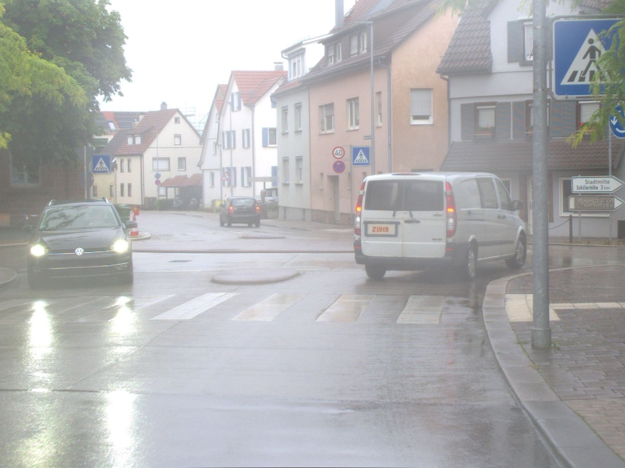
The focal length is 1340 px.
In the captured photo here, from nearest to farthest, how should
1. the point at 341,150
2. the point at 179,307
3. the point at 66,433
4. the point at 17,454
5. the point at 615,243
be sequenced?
the point at 17,454
the point at 66,433
the point at 179,307
the point at 615,243
the point at 341,150

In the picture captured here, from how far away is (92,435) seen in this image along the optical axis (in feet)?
28.2

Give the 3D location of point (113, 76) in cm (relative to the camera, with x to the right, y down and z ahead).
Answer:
(-715, -561, 4788)

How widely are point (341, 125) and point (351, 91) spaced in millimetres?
3950

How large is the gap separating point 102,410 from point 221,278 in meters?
13.5

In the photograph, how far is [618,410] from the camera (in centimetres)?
944

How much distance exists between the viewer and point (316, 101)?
225ft

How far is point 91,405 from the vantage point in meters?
9.82

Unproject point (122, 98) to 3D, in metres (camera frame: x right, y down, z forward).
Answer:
(-6.70, -4.76, 47.01)

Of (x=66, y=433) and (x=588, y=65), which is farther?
(x=588, y=65)

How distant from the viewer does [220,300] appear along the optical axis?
741 inches

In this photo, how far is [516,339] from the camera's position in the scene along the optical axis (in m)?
13.2

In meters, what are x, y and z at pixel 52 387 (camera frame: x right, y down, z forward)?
(-2.09, 1.23, 10.73)

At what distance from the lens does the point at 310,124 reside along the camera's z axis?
7094cm

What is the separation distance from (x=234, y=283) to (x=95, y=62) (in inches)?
987

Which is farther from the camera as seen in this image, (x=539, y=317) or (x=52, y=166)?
(x=52, y=166)

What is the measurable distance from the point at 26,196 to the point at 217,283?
2941 centimetres

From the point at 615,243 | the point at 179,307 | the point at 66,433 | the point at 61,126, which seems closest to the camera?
the point at 66,433

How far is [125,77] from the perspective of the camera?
44968mm

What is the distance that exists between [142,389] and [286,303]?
7.67 m

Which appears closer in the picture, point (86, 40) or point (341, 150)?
point (86, 40)

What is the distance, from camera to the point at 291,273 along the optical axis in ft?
76.4

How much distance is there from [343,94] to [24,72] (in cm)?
3785
